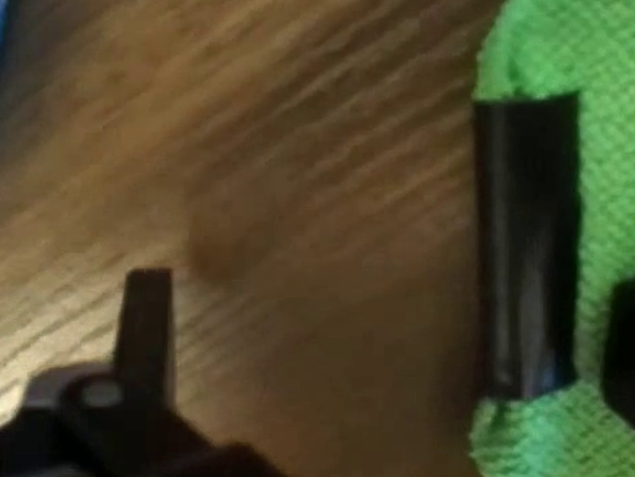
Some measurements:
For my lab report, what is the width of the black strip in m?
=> Maybe 0.014m.
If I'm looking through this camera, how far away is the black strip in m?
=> Roughly 0.146m.
